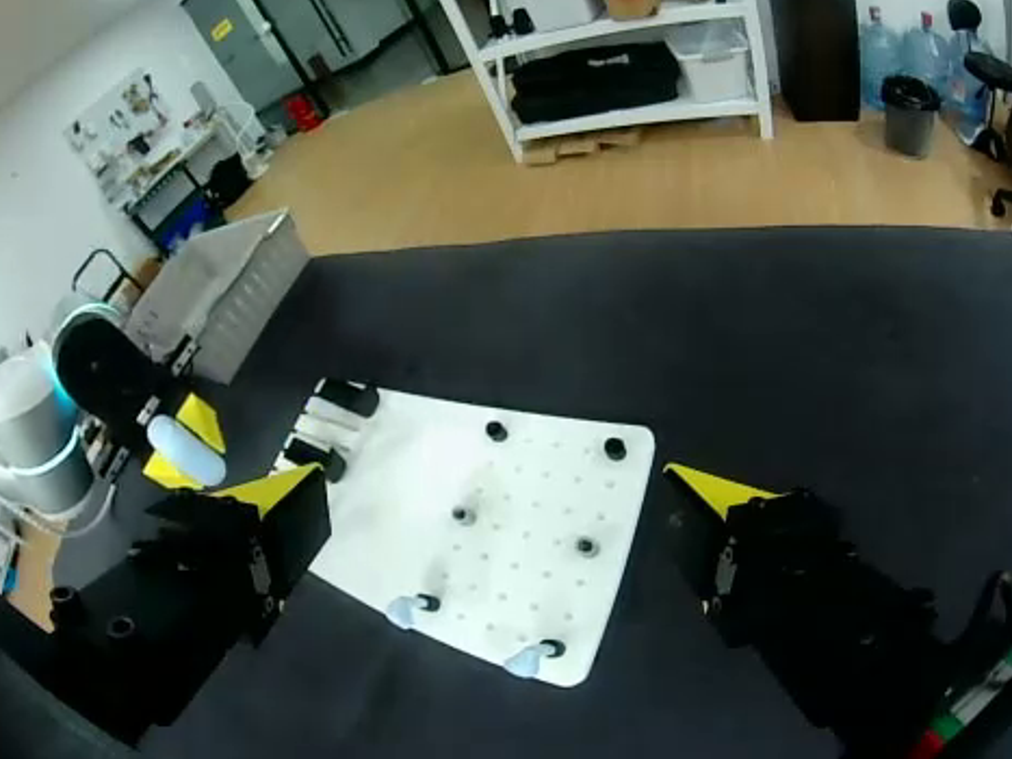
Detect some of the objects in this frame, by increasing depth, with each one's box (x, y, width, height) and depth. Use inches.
white perforated board: [310, 390, 344, 297], 9.9 in
white plastic storage box: [126, 213, 182, 171], 25.4 in
white plastic storage box: [665, 24, 87, 78], 57.8 in
black fabric bag: [511, 43, 169, 81], 71.2 in

